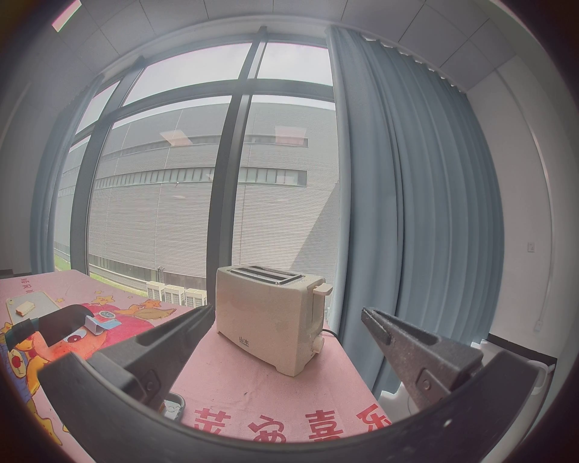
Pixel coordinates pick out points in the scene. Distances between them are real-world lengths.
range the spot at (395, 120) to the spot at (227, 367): 114.9 cm.
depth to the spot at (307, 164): 79.5 cm.
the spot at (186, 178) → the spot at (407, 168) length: 118.9 cm.
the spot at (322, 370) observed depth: 22.5 cm.
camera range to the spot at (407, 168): 61.5 cm.
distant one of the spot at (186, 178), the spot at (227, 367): The spot at (186, 178).
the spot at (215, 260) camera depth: 67.0 cm.
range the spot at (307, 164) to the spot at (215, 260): 66.1 cm.
